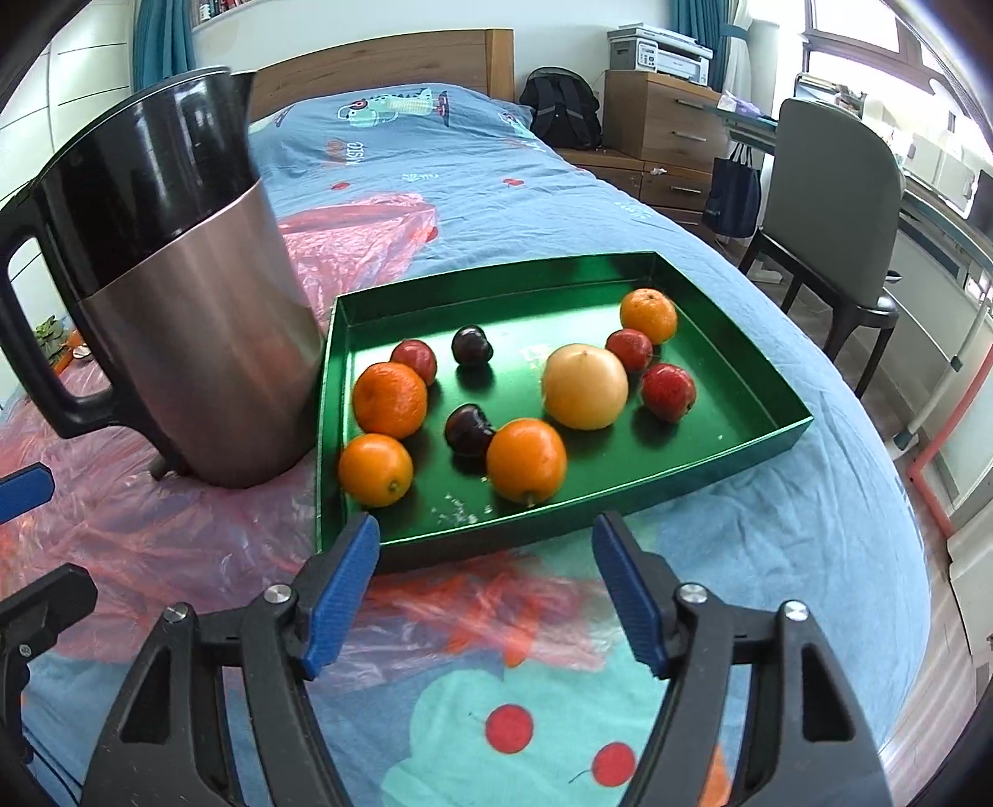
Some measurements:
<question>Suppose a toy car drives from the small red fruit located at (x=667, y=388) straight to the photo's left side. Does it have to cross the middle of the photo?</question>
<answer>yes</answer>
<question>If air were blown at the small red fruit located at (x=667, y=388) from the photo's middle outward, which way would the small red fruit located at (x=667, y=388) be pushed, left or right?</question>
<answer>right</answer>
